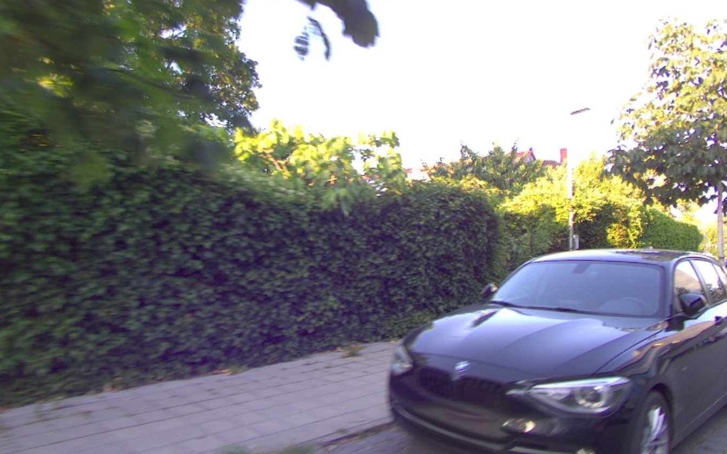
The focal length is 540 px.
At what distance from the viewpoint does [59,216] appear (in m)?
4.83

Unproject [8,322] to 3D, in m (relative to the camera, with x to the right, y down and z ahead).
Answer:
(-3.28, 0.85, 4.72)

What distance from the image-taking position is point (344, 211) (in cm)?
765

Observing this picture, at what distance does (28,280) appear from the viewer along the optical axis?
4743mm

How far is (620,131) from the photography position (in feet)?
32.1

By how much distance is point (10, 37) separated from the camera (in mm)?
1993

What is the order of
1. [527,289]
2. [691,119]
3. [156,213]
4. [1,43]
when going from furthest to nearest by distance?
[691,119]
[156,213]
[527,289]
[1,43]

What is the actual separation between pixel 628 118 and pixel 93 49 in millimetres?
9677

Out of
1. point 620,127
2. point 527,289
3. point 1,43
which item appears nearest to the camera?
point 1,43

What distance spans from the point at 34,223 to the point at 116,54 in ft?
10.7

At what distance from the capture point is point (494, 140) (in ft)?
71.8

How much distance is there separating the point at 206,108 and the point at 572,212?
12.2 m

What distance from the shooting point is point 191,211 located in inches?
227

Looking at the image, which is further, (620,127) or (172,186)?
(620,127)

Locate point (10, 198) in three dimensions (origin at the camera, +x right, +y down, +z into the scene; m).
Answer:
(-3.12, -0.24, 4.54)

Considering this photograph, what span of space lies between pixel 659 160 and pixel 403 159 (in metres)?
4.16

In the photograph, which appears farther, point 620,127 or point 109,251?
point 620,127

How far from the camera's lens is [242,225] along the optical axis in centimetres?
642

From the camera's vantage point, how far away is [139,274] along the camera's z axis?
5.52 meters

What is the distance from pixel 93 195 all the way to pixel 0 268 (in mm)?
1026

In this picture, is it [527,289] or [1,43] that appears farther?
[527,289]

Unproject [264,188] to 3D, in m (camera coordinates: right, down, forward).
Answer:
(-1.24, -0.45, 6.60)

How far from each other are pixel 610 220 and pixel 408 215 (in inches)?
351
